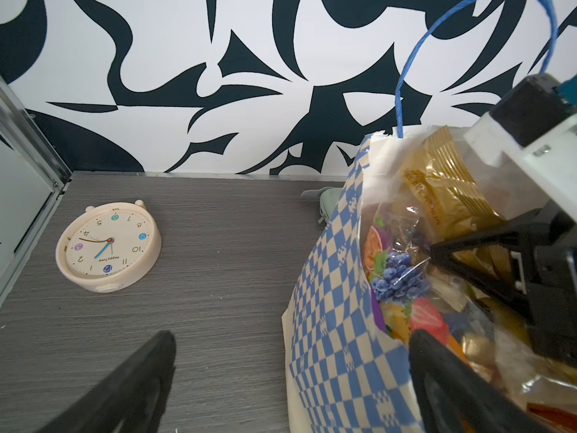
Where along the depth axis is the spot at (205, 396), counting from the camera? ~0.301m
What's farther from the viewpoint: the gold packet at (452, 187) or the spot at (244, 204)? the spot at (244, 204)
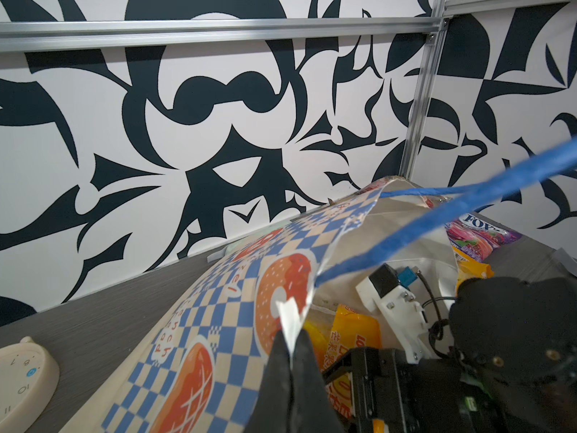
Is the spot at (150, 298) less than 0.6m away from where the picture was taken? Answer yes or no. yes
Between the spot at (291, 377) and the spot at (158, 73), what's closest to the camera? the spot at (291, 377)
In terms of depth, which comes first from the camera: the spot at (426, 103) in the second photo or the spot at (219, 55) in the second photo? the spot at (219, 55) in the second photo
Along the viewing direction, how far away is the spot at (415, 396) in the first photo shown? ~0.099m
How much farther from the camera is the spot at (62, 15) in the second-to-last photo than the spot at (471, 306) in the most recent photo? 0.157m
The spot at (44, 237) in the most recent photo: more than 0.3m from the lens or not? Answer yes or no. yes
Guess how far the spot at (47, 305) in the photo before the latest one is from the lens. ~0.332m
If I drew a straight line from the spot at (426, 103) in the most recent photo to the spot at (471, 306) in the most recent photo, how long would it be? ~0.773m
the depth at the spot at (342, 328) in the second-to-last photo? ~0.146m
